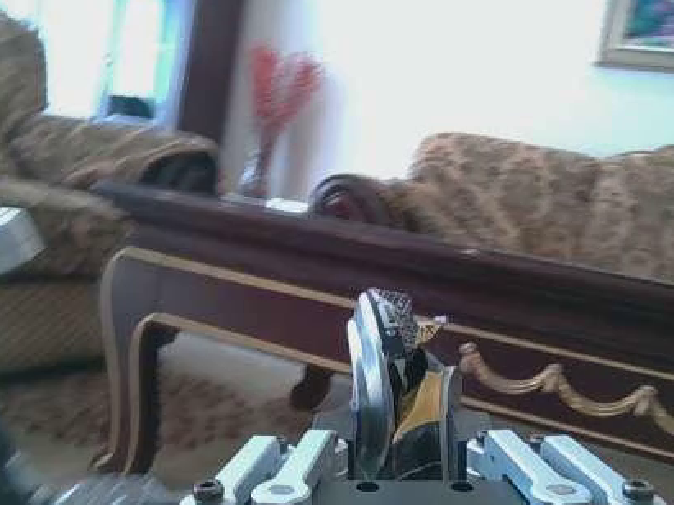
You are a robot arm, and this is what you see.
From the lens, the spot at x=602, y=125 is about 8.9 feet away.
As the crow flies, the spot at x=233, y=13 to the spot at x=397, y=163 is 3.8 feet.
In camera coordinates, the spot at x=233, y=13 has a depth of 10.9 feet.
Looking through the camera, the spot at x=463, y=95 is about 9.7 feet away.
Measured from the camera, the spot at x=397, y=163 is 10.1 feet away.
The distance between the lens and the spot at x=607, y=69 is 8.8 feet.
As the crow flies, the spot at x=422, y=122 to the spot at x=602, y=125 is 2.6 feet.
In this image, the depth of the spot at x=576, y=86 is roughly 9.0 feet.
